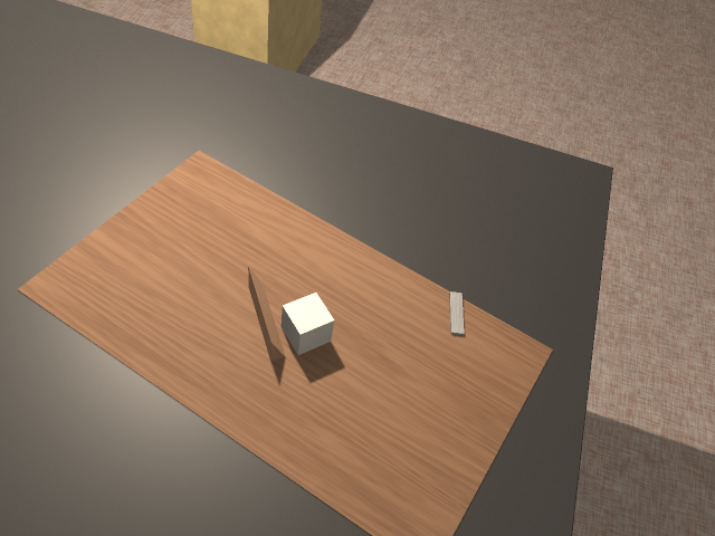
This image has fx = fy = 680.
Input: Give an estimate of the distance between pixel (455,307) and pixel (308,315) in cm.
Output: 23.1 cm
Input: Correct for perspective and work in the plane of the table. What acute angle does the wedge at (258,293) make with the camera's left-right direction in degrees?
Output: 71°
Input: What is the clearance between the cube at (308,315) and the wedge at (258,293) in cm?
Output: 0.6 cm
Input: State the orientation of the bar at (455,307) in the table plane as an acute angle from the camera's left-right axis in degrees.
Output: 87°
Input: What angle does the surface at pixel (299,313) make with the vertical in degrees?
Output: 90°
